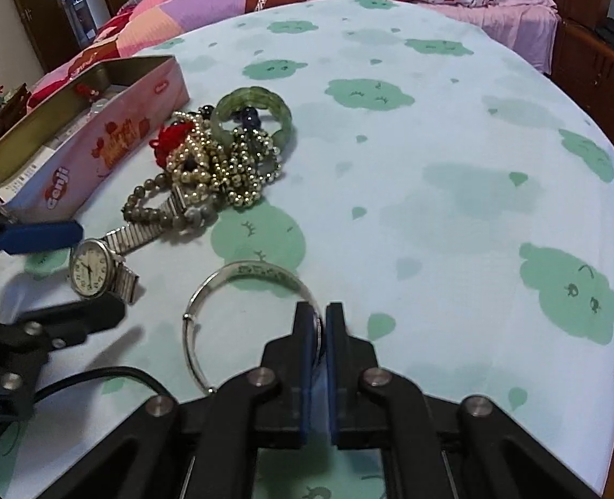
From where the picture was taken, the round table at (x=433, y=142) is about 7.4in away.
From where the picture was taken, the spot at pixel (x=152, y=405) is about 2.7in away.
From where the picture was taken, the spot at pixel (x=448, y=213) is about 6.0in away.
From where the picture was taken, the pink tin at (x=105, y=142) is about 8.2in away.
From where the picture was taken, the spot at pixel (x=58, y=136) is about 10.7in away.
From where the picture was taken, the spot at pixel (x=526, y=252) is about 5.0in away.
